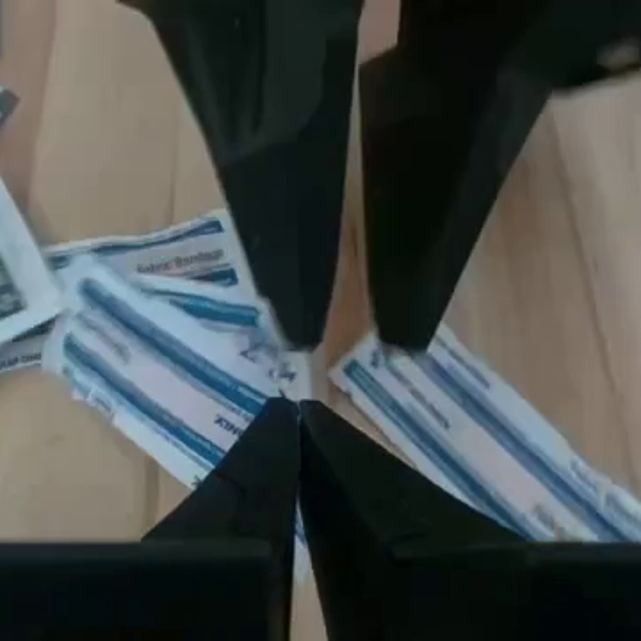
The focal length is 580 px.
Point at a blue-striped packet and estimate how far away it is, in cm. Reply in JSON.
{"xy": [152, 367], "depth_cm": 16.0}
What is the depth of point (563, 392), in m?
0.162
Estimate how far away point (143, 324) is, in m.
0.163
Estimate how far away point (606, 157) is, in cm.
18.4
